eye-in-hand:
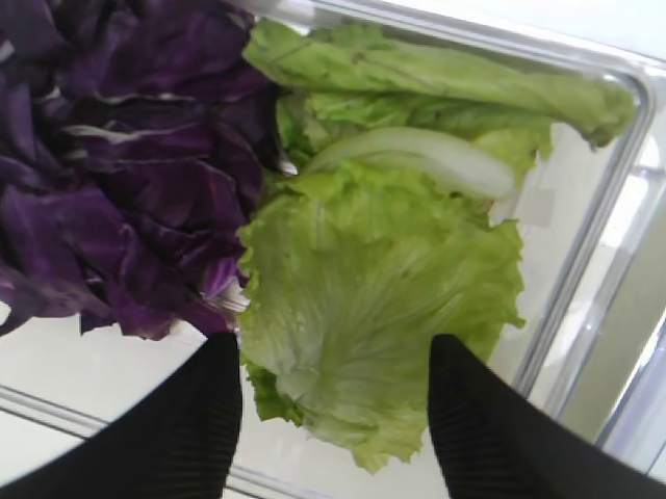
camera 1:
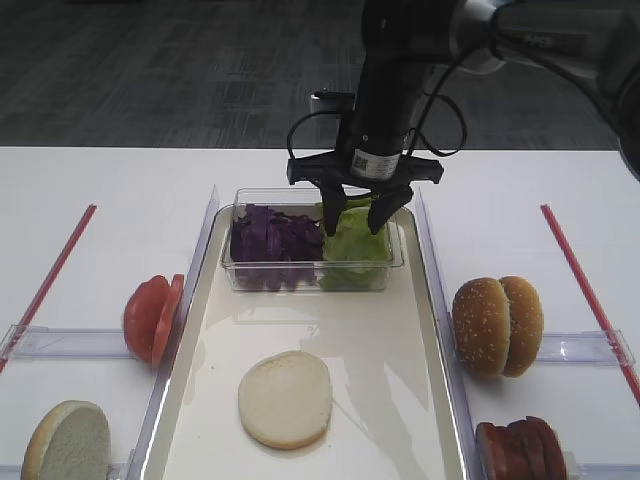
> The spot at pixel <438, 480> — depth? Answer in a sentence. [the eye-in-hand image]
The distance from the camera to the spot at pixel <438, 480> is 0.196 meters.
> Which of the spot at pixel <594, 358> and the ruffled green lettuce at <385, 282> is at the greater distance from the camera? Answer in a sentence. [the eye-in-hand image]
Seen from the camera, of the spot at pixel <594, 358> and the ruffled green lettuce at <385, 282> the further one is the spot at pixel <594, 358>.
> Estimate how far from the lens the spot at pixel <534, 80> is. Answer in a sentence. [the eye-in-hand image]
The spot at pixel <534, 80> has a depth from the camera of 0.109 meters.
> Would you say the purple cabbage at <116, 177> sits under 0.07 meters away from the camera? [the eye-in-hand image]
no
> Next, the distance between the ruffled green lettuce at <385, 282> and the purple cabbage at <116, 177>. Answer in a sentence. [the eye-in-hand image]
The distance of the ruffled green lettuce at <385, 282> from the purple cabbage at <116, 177> is about 0.081 meters.
